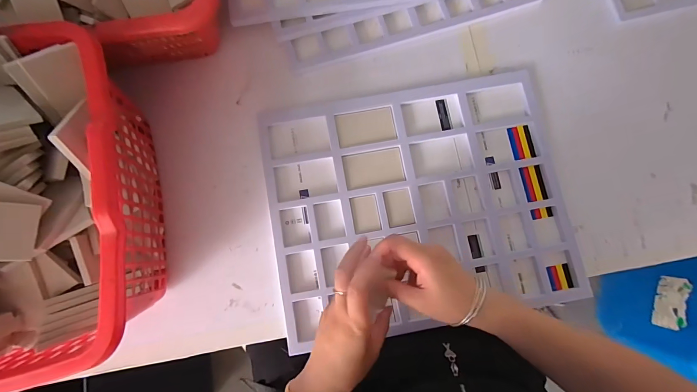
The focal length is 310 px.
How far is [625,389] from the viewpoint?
0.28m

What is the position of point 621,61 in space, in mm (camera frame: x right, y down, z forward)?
(428, -212, 491)

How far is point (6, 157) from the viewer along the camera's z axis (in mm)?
304

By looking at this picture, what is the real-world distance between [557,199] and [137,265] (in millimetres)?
567

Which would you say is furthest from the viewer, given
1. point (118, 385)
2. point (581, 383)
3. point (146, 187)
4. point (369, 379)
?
point (118, 385)

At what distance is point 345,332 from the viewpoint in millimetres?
314

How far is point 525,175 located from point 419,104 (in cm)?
19.3

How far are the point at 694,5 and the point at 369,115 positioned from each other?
56.2cm

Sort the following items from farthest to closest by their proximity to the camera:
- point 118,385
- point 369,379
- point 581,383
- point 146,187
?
1. point 118,385
2. point 146,187
3. point 369,379
4. point 581,383

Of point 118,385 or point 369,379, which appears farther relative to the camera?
point 118,385

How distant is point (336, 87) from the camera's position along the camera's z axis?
490mm

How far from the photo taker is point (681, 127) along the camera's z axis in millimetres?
487

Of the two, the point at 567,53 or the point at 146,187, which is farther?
the point at 567,53

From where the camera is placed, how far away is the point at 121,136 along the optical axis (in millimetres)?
375

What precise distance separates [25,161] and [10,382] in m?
0.21

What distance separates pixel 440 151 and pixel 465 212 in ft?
0.33

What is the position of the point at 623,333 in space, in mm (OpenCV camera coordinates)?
(844, 422, 961)

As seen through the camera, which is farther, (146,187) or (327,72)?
(327,72)

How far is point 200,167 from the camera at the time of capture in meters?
0.47

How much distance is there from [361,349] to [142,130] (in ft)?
1.33

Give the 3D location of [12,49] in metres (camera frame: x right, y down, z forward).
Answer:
(-0.350, -0.153, 0.326)

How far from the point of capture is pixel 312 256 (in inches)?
17.99

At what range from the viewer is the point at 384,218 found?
0.46m
